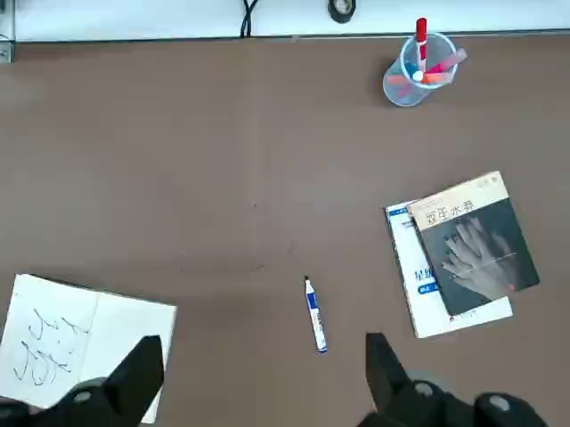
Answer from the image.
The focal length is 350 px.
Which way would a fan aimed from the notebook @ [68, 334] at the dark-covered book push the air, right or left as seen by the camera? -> right
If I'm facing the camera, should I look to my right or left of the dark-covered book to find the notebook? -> right
